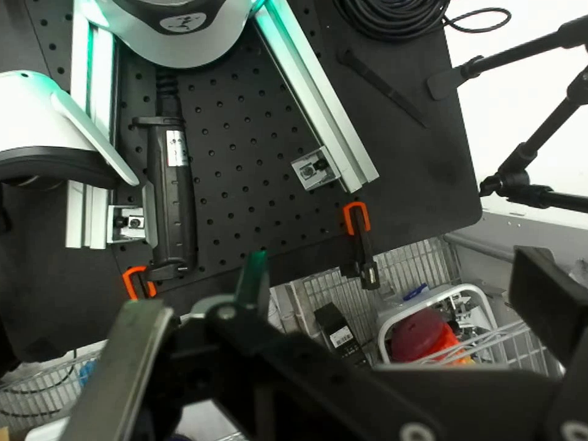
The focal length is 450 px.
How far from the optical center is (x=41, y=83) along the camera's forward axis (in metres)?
0.376

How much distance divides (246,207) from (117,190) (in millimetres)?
144

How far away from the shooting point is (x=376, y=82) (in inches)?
21.46

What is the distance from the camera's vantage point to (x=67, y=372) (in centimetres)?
128.5

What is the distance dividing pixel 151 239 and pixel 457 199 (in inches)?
14.98

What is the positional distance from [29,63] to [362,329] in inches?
40.66

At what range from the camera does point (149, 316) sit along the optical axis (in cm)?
11.3

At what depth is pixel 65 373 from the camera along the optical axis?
1286mm

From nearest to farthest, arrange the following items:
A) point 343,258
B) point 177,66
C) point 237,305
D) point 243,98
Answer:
point 237,305 → point 177,66 → point 243,98 → point 343,258

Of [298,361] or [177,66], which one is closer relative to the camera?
[298,361]

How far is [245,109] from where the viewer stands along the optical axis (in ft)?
1.709

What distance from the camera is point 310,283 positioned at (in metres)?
1.241

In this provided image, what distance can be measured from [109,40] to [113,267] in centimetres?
24.9

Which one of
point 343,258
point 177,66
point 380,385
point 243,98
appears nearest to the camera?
point 380,385

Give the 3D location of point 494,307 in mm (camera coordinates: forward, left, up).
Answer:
(1142, -519, -226)

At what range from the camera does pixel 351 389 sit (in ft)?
0.271

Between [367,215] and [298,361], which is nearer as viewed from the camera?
[298,361]

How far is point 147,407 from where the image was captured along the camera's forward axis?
0.282 feet

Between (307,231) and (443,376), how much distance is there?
1.479 feet

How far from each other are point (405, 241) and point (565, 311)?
0.456 metres

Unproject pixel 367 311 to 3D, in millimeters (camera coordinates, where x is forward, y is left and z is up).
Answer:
(1272, -210, -259)

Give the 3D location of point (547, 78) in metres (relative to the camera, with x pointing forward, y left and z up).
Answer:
(1.378, -0.793, 0.445)

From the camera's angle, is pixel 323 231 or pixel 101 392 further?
pixel 323 231
